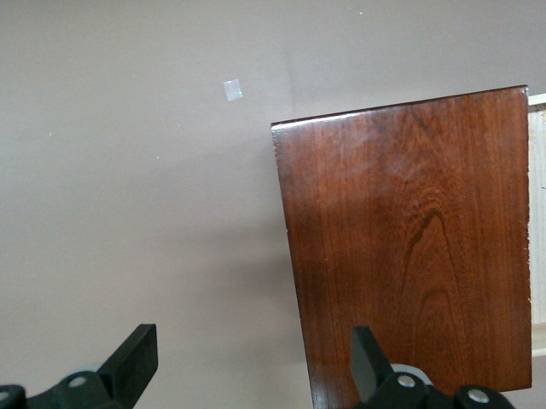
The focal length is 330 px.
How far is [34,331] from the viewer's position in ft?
2.020

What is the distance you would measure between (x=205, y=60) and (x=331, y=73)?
202 mm

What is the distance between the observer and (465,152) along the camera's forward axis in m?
0.337

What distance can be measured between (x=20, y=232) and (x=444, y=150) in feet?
2.229

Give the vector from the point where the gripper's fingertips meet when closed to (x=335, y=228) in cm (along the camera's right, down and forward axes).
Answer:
(7.5, -4.0, 19.1)

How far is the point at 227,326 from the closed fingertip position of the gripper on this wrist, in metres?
0.472

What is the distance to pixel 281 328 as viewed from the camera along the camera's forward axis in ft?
1.973

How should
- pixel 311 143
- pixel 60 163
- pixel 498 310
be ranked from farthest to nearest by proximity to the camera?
pixel 60 163, pixel 498 310, pixel 311 143

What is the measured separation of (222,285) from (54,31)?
0.496m

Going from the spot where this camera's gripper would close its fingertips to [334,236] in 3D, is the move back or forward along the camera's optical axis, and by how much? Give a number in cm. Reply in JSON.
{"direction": "forward", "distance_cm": 19.3}

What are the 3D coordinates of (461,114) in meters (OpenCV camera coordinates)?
(0.188, -0.095, 0.331)

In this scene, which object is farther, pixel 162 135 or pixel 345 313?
pixel 162 135

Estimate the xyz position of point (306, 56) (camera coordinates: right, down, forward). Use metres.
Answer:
(0.049, -0.240, 0.520)

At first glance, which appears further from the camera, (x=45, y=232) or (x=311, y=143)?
(x=45, y=232)

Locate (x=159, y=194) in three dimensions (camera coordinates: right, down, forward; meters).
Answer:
(-0.199, -0.023, 0.564)

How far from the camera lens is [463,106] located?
0.330 m

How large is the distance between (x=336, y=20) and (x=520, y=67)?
29.8 centimetres

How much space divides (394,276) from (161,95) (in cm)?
44.3

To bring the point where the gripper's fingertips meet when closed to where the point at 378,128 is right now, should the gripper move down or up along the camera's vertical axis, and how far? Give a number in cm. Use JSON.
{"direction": "up", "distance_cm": 14.4}

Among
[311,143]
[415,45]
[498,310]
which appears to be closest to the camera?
[311,143]

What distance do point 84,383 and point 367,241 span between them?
298mm

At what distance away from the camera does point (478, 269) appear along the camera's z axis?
36.0 cm

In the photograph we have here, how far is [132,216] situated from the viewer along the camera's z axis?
572 mm

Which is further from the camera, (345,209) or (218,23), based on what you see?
(218,23)

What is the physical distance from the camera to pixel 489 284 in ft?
1.190

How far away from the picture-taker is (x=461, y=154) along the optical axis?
1.108ft

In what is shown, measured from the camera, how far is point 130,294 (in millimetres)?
597
